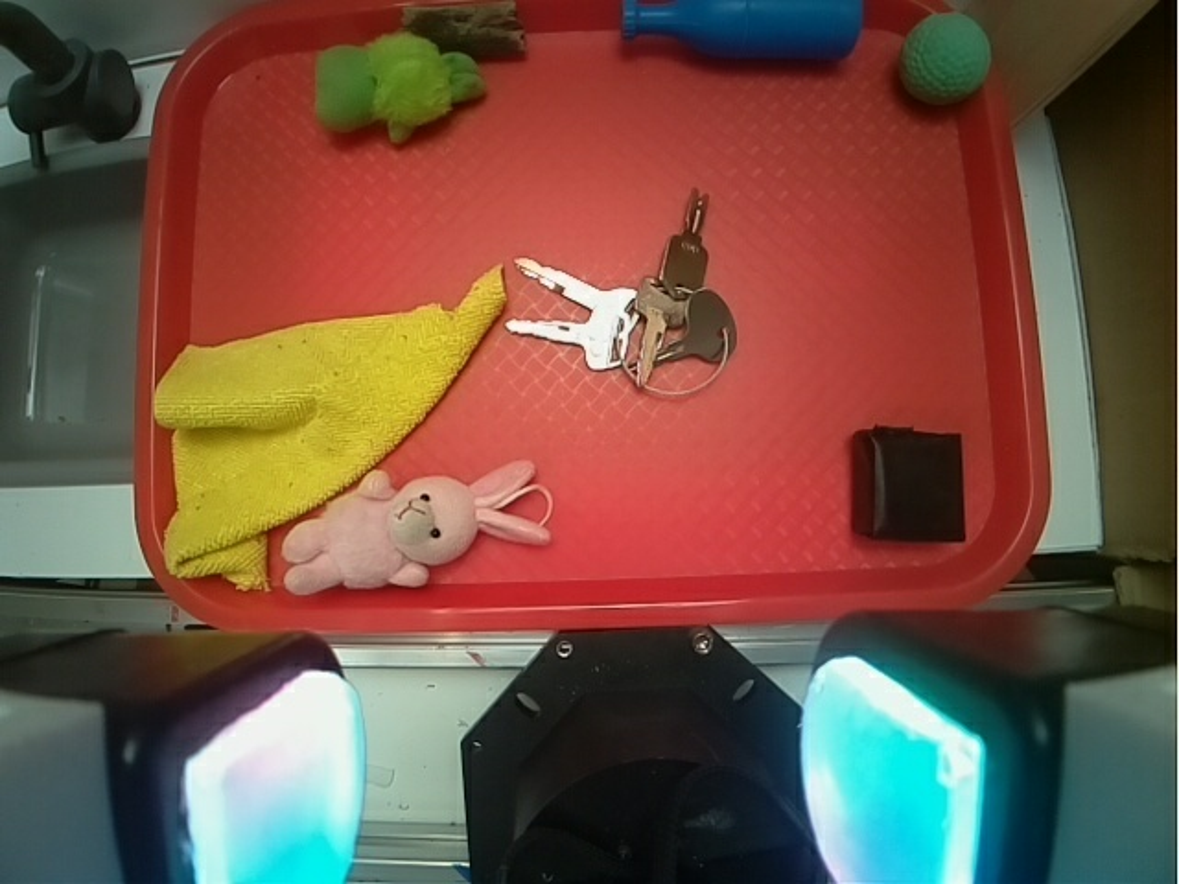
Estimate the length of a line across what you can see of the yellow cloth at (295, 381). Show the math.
Physical span ≈ 9.4 cm
Opposite edges: (249, 338), (380, 460)
Apparent span = √((380 − 249)² + (460 − 338)²) = 179 px
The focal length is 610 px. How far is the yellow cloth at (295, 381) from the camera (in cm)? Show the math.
Distance from the camera = focal length × physical span ÷ apparent span = 610 × 9.4 ÷ 179 = 32.0 cm
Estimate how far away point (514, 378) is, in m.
0.31
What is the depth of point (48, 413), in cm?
33.4
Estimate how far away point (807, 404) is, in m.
0.31
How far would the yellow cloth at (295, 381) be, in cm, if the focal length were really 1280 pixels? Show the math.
Distance from the camera = focal length × physical span ÷ apparent span = 1280 × 9.4 ÷ 179 = 67.2 cm
